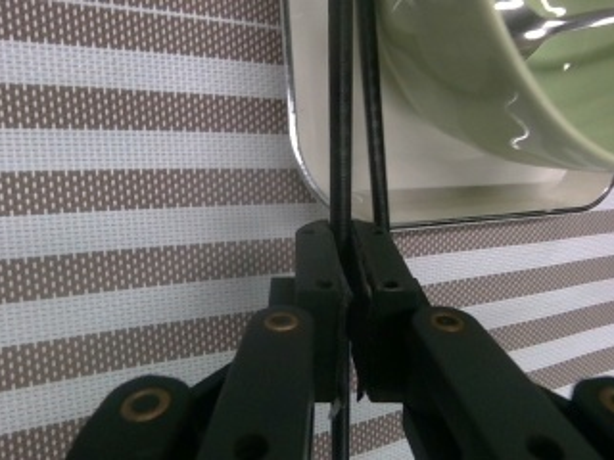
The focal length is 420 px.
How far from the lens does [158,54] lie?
0.390ft

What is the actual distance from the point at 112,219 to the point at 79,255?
0.013m

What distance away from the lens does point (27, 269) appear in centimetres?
10.6

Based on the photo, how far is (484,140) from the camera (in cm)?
12.2

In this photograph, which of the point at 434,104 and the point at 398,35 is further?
the point at 434,104

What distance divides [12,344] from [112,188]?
0.048 m

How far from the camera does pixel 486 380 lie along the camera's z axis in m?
0.059

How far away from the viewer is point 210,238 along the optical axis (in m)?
0.126

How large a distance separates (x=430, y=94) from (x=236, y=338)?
0.093 metres

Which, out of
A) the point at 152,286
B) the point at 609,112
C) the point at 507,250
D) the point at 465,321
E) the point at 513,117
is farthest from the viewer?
the point at 507,250

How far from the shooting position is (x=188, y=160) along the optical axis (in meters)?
0.123

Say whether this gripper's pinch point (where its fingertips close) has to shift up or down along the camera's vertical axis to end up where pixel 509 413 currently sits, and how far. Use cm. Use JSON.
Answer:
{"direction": "down", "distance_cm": 1.7}

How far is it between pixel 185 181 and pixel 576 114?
5.47 inches

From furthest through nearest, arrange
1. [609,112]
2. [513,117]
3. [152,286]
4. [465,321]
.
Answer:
[609,112]
[152,286]
[513,117]
[465,321]

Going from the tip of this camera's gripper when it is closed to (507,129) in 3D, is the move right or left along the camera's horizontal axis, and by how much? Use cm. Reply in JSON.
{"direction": "right", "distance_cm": 4.3}

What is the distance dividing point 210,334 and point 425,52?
10.0cm

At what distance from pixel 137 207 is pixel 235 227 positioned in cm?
2.9

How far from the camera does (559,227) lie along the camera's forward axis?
192 mm

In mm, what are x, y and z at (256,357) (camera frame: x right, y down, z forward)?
(-8, 19, 63)

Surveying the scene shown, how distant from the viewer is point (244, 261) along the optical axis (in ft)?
0.428

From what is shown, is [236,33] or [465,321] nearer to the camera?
[465,321]

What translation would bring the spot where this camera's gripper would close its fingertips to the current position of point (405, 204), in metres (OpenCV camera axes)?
(0.027, -0.016, 0.034)

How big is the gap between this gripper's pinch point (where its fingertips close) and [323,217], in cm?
2.8

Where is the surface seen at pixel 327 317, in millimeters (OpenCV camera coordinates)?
(4, 16, 78)

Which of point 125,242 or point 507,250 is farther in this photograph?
point 507,250

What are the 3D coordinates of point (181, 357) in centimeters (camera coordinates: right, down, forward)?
(-3.8, 3.8, 12.3)

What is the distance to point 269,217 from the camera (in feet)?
0.438
